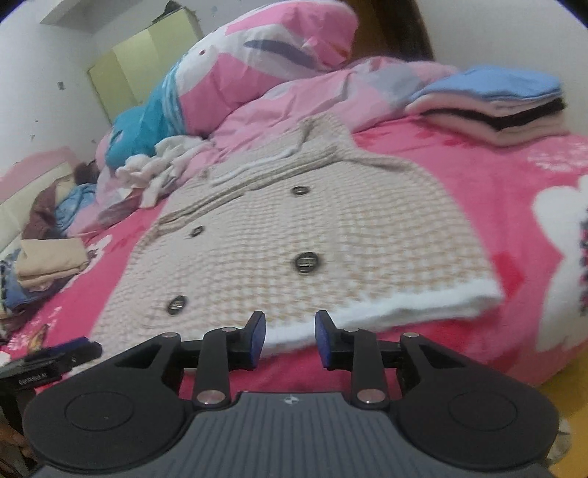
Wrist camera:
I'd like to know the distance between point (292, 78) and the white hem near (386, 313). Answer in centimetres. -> It comes to 77.7 cm.
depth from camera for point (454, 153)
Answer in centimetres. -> It's 35.1 cm away.
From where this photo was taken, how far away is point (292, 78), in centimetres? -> Roughly 70.8 cm.
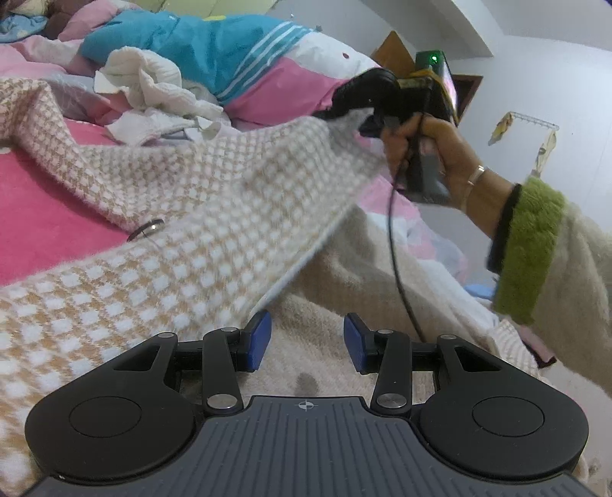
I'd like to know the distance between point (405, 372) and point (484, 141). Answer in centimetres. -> It comes to 213.5 cm.
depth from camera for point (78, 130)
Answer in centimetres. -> It's 29.9 cm away.
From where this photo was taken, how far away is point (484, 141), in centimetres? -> Roughly 162.8 cm.
